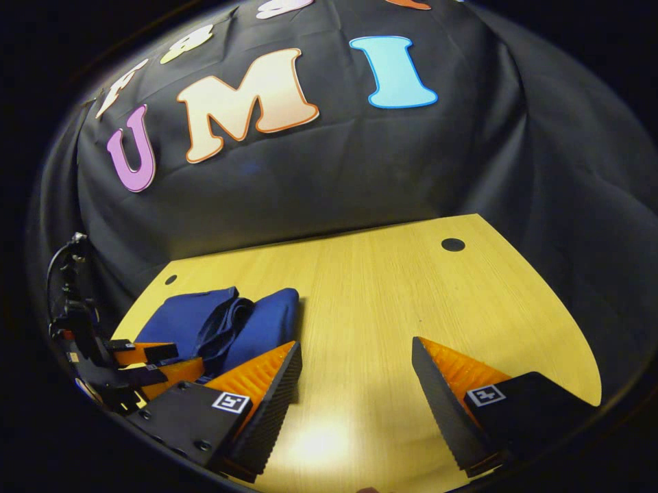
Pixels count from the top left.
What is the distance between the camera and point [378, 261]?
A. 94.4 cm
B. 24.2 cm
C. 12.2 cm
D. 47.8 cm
D

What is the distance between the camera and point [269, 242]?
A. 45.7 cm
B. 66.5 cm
B

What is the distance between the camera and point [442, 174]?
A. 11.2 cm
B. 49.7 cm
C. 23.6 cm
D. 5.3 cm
B

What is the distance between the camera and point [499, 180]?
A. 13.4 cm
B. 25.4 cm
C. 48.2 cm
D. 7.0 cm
C

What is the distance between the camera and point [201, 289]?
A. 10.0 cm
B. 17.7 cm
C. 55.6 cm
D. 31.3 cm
C

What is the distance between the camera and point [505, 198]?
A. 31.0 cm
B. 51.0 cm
B

